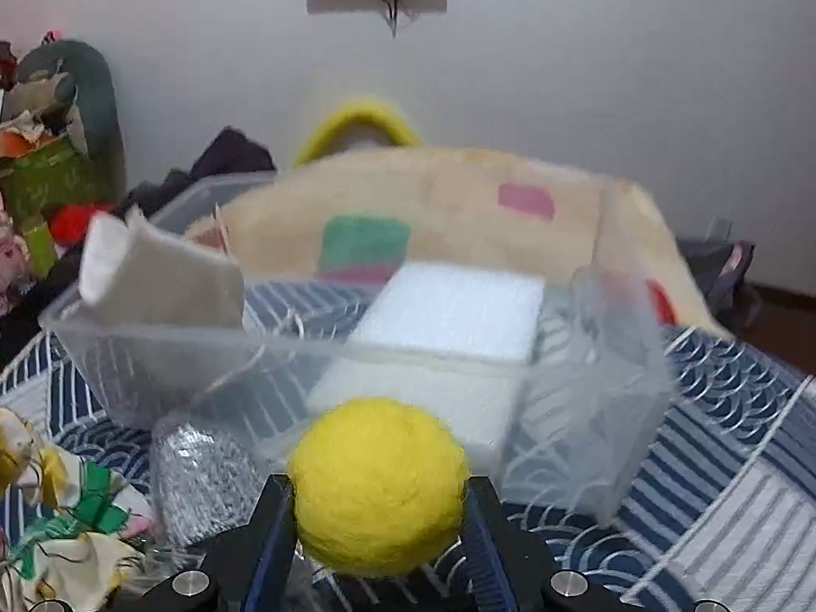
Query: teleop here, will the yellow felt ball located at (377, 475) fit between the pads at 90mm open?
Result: yep
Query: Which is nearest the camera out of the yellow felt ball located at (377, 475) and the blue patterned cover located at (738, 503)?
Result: yellow felt ball
